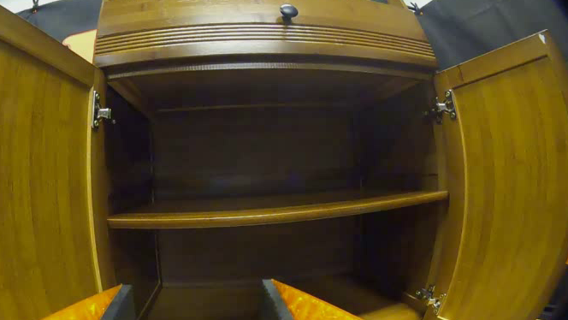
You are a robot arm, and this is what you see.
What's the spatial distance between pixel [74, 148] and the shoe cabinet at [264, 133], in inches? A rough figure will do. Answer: 19 inches
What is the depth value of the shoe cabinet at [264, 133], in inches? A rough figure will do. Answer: 27 inches
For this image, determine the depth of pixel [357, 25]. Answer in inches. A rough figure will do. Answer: 15 inches
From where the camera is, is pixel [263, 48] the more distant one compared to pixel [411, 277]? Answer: no
